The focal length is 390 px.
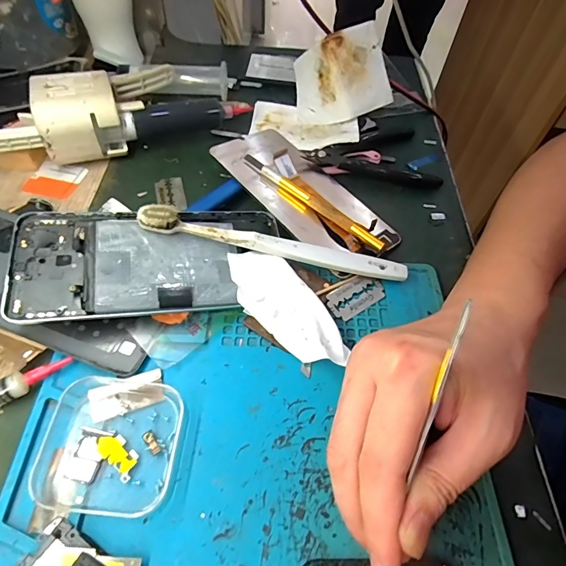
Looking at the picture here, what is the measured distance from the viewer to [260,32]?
2.078 m

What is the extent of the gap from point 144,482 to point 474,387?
166mm

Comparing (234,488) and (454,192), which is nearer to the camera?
(234,488)

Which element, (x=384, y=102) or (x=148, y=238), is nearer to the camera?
(x=148, y=238)

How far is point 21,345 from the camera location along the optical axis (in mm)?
234

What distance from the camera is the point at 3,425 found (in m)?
0.215

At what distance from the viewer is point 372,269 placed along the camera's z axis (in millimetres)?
270

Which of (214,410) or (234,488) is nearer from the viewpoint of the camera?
(234,488)

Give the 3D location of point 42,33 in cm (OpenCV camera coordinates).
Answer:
(-23.0, -23.9, 37.5)

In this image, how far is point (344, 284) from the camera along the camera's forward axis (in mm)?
273

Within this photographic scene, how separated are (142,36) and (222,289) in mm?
347

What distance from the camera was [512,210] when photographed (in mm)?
267

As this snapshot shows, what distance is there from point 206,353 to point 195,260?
0.063 metres

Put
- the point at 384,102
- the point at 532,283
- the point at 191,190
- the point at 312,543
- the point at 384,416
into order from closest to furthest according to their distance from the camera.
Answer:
the point at 384,416, the point at 312,543, the point at 532,283, the point at 191,190, the point at 384,102

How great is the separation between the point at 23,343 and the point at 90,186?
0.150 meters

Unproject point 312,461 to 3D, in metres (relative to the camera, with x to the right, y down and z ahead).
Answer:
(0.016, 0.096, 0.212)

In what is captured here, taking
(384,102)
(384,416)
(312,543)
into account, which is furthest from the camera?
(384,102)

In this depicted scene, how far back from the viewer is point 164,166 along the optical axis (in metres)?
0.344

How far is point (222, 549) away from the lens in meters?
0.188

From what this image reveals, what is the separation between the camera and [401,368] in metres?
0.168

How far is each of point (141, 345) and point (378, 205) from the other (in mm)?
211

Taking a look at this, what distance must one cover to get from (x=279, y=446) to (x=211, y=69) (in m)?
0.358

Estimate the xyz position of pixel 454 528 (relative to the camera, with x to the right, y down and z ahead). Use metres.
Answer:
(0.086, 0.123, 0.197)
